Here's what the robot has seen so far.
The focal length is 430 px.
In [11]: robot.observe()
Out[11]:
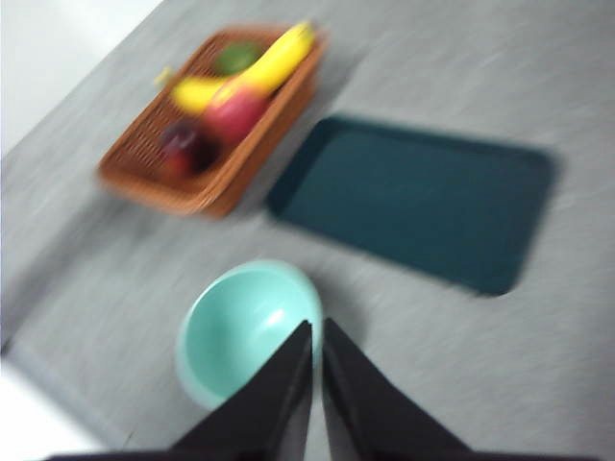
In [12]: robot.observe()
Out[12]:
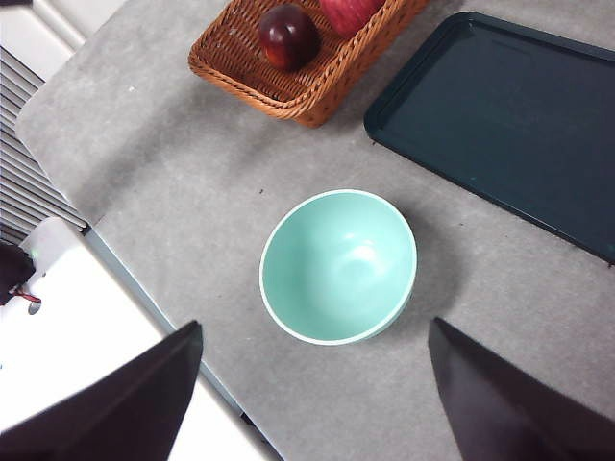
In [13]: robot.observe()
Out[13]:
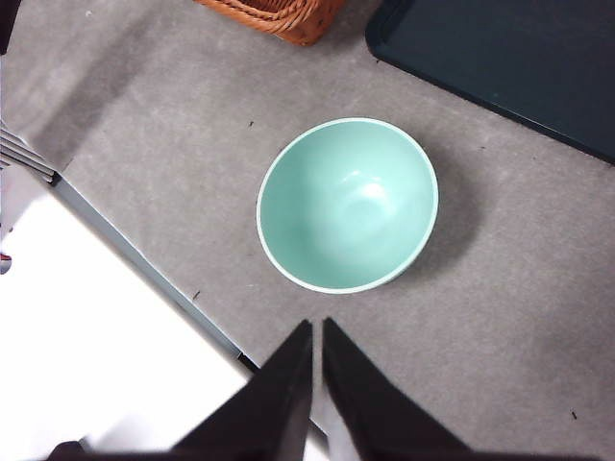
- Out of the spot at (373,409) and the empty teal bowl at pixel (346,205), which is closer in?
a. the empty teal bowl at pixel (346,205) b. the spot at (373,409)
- b
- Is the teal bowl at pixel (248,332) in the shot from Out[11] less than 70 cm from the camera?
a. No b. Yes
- b
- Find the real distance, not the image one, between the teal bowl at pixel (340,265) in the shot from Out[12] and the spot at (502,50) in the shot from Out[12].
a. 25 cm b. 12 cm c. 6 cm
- a
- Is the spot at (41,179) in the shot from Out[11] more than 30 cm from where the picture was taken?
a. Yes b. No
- a
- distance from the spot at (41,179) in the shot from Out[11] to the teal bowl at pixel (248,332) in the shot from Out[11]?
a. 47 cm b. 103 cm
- a
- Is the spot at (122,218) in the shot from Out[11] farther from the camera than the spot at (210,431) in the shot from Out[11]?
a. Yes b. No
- a
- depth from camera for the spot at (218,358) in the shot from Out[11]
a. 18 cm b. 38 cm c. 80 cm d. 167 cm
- b
